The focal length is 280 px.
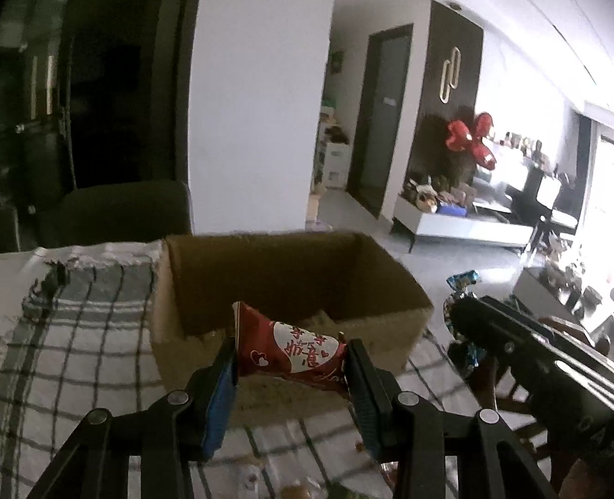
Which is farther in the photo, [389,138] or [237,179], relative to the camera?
[389,138]

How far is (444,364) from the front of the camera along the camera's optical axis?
0.36 m

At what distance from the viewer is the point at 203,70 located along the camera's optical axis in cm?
100.4

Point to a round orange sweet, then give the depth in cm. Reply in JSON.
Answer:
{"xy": [295, 496], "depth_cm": 18.2}

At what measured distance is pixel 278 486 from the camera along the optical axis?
0.20m

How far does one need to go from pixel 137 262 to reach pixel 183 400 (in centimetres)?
50.6

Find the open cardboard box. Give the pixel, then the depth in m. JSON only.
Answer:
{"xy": [276, 273], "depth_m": 0.331}

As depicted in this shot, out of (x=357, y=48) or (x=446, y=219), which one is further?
(x=357, y=48)

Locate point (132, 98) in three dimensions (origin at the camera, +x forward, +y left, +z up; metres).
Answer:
(1.103, 0.878, 0.807)

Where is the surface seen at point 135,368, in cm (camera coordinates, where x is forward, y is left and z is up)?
(28.5, 21.7, -14.6)

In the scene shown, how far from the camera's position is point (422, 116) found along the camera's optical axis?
2.15 metres

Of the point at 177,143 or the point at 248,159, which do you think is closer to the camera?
the point at 177,143

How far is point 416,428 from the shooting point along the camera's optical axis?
0.06 m

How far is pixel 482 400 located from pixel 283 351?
44.3 centimetres

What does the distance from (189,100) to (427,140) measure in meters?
2.03

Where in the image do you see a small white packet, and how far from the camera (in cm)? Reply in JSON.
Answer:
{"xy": [249, 480], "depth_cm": 19.4}

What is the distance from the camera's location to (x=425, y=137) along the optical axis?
2251 mm

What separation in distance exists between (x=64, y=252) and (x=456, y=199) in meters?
2.70

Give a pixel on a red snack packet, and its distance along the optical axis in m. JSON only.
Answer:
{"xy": [290, 350], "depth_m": 0.107}

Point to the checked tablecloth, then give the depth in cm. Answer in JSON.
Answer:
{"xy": [80, 330], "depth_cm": 31.2}

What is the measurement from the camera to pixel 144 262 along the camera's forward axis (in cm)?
48.7

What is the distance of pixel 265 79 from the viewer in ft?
3.63
